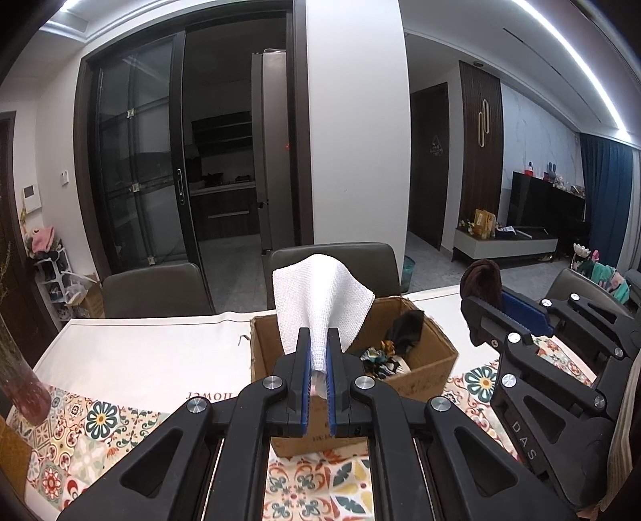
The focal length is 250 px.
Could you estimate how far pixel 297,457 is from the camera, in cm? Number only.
27.0
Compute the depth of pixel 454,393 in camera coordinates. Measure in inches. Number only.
13.5
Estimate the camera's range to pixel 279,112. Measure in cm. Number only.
121.7
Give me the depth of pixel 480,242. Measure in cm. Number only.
201.1
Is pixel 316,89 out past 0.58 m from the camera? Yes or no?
Yes.
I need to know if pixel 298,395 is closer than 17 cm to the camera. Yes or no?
Yes.
